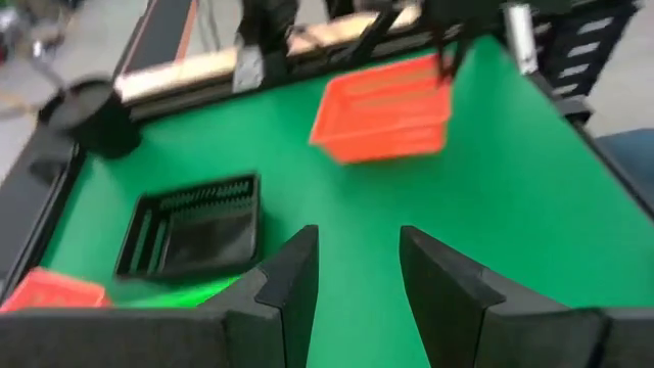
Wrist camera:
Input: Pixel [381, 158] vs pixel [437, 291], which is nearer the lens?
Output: pixel [437, 291]
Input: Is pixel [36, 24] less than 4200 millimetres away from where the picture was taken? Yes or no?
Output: yes
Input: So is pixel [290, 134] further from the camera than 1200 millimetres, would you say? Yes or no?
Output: no
